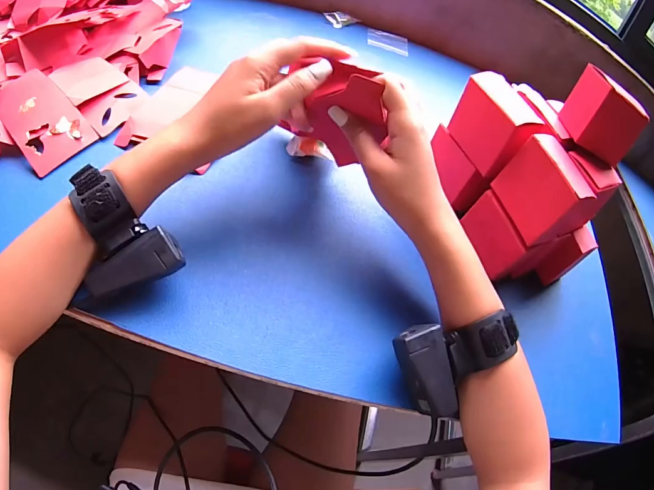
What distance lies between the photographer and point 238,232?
32.3cm

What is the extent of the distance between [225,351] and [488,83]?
12.40 inches

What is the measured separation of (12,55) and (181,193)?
33.6 cm

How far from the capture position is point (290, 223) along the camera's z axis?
0.345 m

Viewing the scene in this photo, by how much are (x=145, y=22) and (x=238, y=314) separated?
1.343 feet

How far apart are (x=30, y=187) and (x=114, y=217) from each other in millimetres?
155

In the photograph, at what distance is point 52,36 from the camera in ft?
1.155

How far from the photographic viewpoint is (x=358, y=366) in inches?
11.43

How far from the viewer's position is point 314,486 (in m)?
0.460

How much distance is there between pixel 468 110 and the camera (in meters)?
0.328

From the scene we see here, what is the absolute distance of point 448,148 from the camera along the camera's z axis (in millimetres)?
372

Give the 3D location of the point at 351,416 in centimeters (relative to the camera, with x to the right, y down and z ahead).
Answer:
(4.5, 26.3, 55.8)

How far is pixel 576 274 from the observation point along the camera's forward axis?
0.420m

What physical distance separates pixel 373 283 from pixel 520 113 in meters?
0.199

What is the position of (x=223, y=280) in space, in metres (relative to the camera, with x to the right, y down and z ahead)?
(-0.081, 0.028, 0.297)

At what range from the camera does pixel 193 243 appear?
30.7cm

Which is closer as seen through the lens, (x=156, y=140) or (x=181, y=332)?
(x=156, y=140)

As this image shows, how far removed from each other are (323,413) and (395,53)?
0.558 meters

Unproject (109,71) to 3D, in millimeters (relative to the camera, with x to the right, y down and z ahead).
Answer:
(-241, -206, 362)
